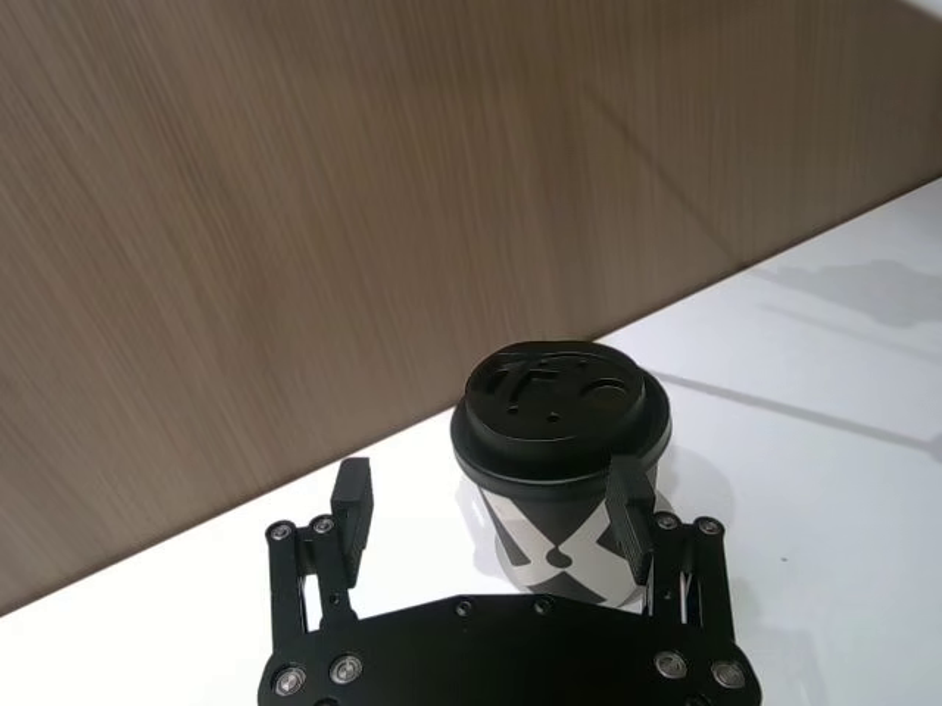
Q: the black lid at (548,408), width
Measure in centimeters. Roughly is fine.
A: 8 centimeters
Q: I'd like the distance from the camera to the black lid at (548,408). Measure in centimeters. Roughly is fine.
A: 21 centimeters
